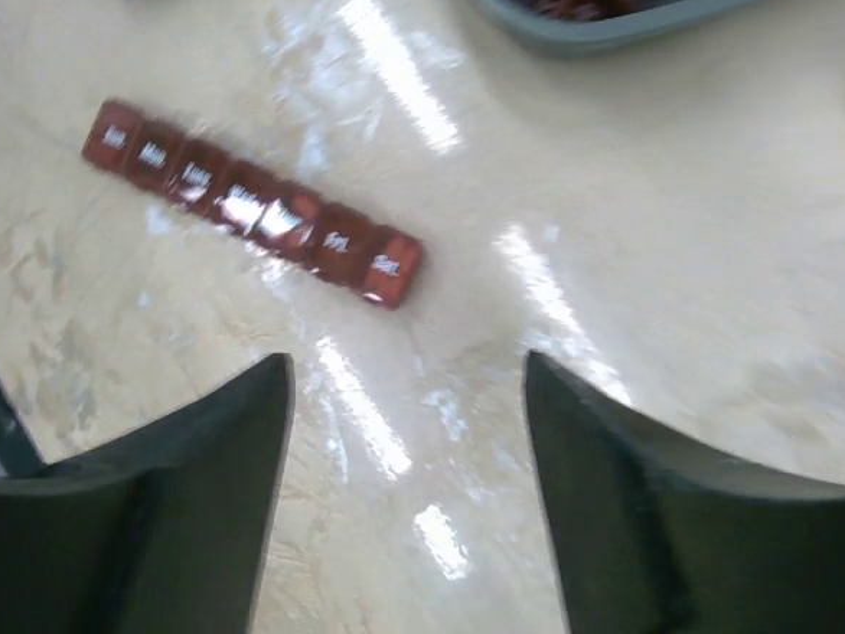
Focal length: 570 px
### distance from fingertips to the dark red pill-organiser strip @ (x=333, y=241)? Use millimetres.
About 153 mm.

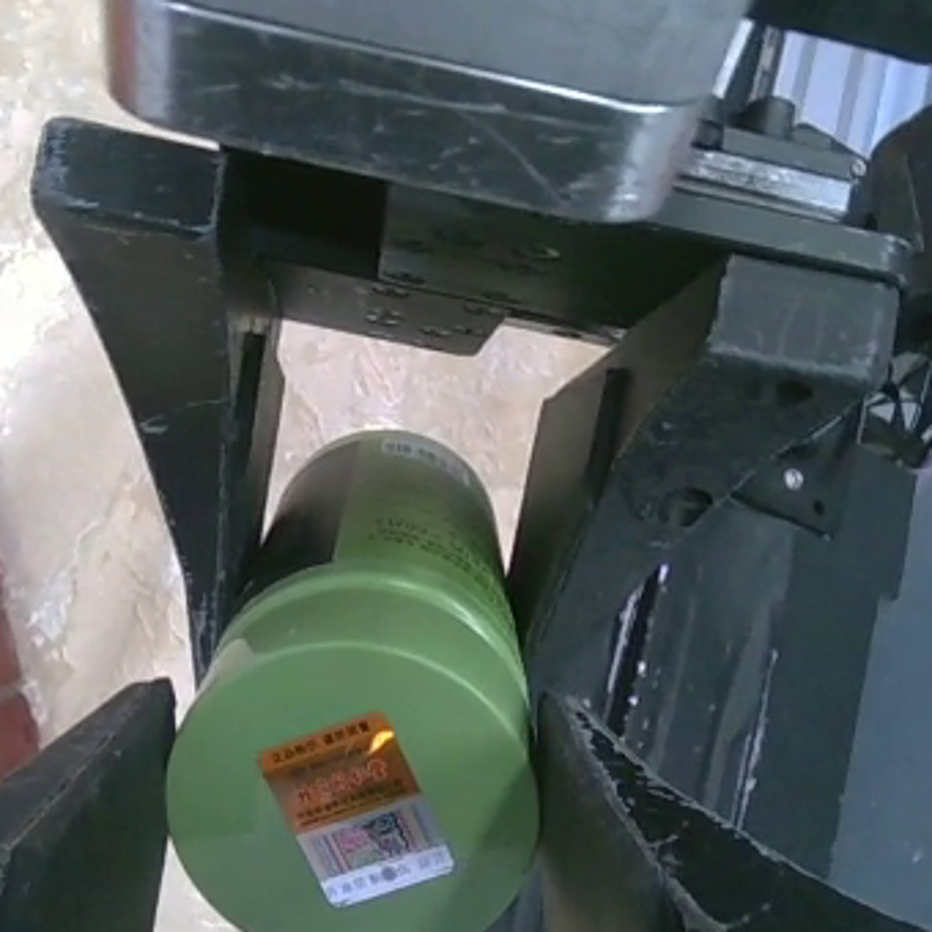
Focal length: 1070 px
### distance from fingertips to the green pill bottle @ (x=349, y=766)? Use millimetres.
About 13 mm.

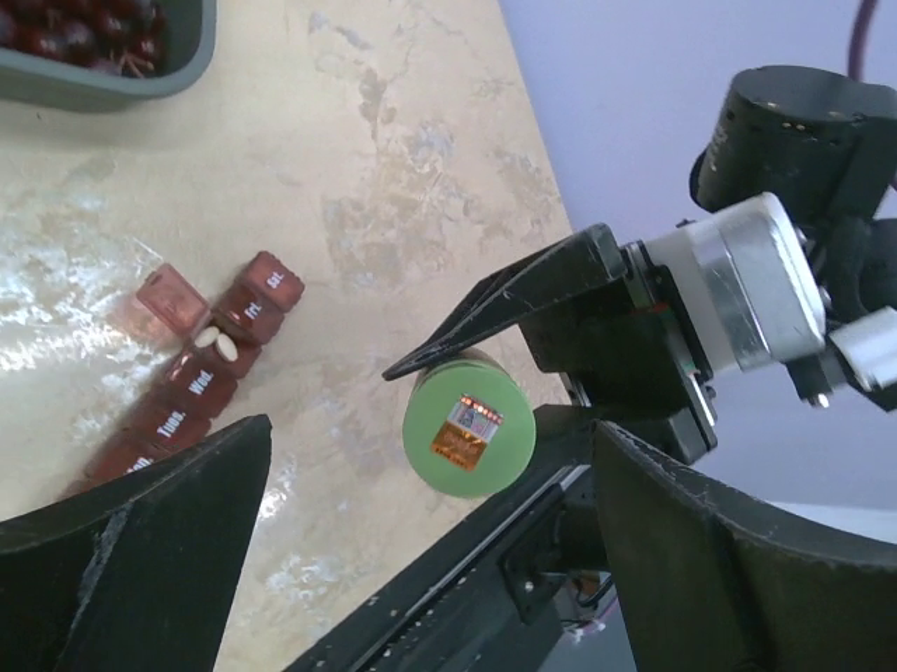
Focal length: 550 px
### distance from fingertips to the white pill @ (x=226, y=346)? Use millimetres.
About 244 mm.

